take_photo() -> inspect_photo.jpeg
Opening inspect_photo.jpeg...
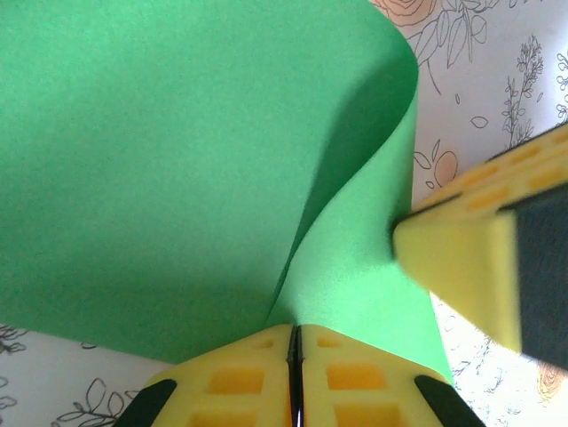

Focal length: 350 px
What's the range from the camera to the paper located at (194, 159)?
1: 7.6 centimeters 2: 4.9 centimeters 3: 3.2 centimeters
1: 7.6 centimeters
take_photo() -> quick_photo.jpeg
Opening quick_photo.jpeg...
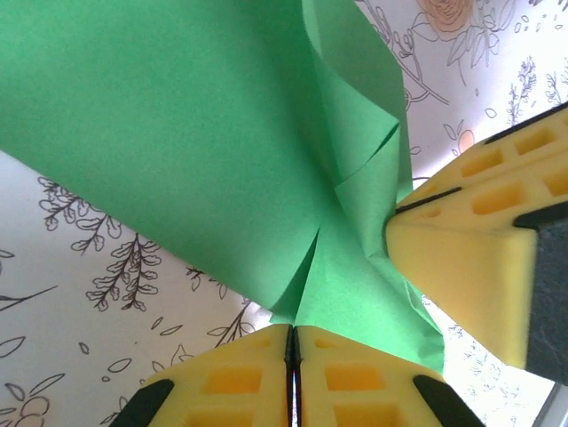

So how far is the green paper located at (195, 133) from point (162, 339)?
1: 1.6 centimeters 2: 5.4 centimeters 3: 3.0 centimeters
2: 5.4 centimeters
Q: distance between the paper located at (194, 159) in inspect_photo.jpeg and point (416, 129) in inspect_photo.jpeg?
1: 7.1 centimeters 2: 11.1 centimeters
1: 7.1 centimeters
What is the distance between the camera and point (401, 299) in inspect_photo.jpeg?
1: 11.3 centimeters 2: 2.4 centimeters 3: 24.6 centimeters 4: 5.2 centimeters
1: 11.3 centimeters
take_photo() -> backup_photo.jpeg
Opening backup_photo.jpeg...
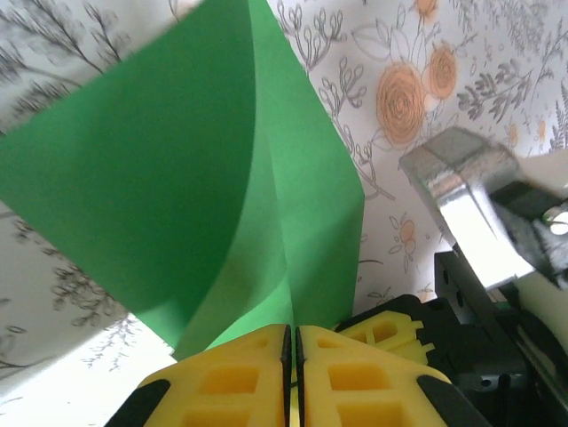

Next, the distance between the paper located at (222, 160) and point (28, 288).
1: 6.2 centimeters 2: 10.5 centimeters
1: 6.2 centimeters
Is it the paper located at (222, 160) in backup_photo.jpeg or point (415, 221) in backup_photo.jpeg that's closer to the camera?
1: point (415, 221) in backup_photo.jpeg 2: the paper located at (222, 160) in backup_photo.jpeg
2: the paper located at (222, 160) in backup_photo.jpeg
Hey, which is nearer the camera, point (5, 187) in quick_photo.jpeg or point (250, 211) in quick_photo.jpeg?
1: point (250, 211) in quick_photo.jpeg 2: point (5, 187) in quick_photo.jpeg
2: point (5, 187) in quick_photo.jpeg
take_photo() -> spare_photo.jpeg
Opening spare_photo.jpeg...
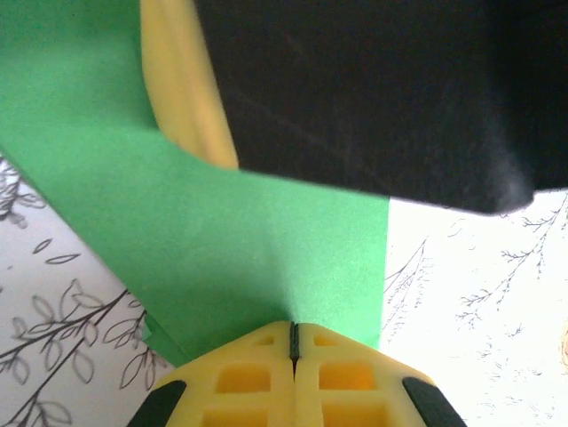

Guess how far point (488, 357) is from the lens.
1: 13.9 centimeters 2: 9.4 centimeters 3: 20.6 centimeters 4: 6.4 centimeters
1: 13.9 centimeters
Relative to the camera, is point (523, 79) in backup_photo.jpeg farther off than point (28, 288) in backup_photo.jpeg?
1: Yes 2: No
1: Yes
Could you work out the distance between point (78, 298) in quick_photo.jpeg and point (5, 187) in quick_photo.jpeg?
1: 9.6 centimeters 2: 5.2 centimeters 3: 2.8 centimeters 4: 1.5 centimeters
3: 2.8 centimeters
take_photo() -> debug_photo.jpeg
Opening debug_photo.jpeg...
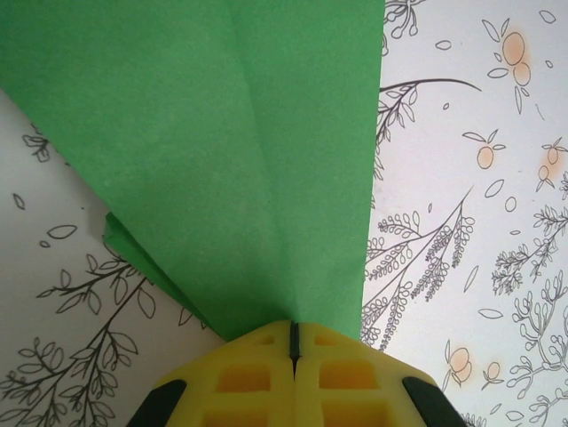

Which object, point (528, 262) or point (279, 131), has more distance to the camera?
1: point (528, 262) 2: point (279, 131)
1: point (528, 262)
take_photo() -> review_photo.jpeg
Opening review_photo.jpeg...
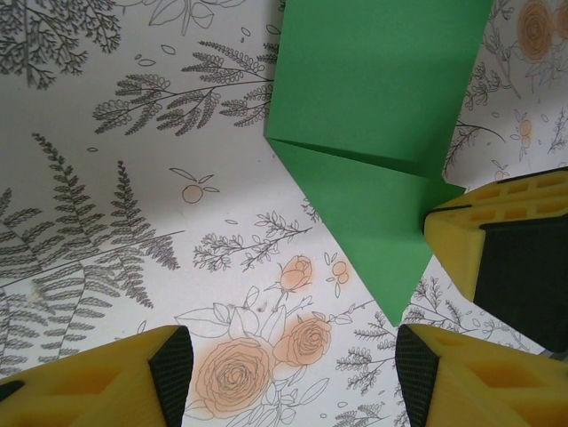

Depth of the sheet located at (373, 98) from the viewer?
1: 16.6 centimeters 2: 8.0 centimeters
1: 16.6 centimeters
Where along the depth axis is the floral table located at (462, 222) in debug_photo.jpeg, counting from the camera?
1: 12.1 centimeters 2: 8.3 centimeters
1: 12.1 centimeters
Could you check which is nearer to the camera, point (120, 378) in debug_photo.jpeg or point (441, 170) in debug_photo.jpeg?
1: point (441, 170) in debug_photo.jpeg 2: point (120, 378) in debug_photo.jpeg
2: point (120, 378) in debug_photo.jpeg
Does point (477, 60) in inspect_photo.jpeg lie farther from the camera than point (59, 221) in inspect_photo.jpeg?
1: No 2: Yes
2: Yes
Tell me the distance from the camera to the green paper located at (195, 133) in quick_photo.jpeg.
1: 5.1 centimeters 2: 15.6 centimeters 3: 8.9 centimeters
3: 8.9 centimeters
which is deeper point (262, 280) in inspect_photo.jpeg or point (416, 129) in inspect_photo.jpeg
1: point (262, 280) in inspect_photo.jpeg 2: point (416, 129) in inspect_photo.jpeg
2: point (416, 129) in inspect_photo.jpeg
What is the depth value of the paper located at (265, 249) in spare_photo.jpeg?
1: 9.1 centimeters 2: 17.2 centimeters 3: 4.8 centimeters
1: 9.1 centimeters
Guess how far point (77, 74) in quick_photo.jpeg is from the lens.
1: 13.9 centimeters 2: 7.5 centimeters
2: 7.5 centimeters
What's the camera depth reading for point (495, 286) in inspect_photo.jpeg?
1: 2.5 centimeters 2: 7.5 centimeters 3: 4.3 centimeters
2: 7.5 centimeters
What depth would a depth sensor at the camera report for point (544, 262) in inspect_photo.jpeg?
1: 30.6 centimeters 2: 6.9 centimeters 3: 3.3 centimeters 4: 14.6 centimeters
2: 6.9 centimeters
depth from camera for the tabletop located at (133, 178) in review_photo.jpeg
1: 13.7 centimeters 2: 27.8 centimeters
1: 13.7 centimeters
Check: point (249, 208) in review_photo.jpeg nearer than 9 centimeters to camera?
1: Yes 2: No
2: No
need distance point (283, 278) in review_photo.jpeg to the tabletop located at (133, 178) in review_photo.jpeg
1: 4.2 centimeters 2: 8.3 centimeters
2: 8.3 centimeters
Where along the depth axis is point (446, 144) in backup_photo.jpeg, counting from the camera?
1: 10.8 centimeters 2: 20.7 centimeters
1: 10.8 centimeters
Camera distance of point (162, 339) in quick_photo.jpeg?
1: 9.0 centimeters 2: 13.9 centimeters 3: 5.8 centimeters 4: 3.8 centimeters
1: 9.0 centimeters
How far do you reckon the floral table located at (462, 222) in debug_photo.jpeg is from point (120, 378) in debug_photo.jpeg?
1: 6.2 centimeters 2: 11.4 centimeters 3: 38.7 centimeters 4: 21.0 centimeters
2: 11.4 centimeters
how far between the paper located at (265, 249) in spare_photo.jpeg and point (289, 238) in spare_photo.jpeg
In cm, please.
0.7 centimeters
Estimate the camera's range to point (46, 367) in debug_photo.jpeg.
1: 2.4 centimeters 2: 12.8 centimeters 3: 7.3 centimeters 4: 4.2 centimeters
3: 7.3 centimeters
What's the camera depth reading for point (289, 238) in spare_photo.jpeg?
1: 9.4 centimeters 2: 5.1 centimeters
1: 9.4 centimeters
